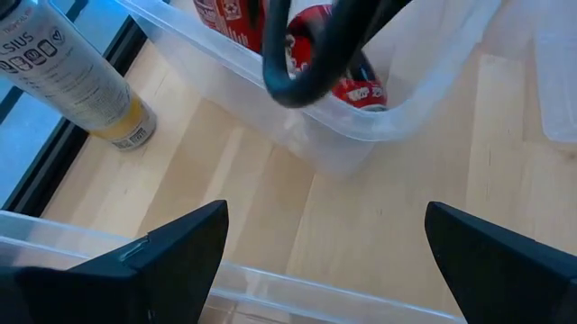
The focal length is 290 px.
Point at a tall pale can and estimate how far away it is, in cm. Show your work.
Position in the image: (68, 72)
Endpoints: (46, 103), (93, 47)
Apparent size = √((93 − 46)² + (103 − 47)²) = 73 px
Actual size ≈ 5.4 cm
Depth = focal length × actual size / apparent size = 290 × 5.4 / 73 = 21.5 cm
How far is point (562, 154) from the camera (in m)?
0.277
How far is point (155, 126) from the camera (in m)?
0.306
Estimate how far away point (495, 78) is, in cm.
31.1
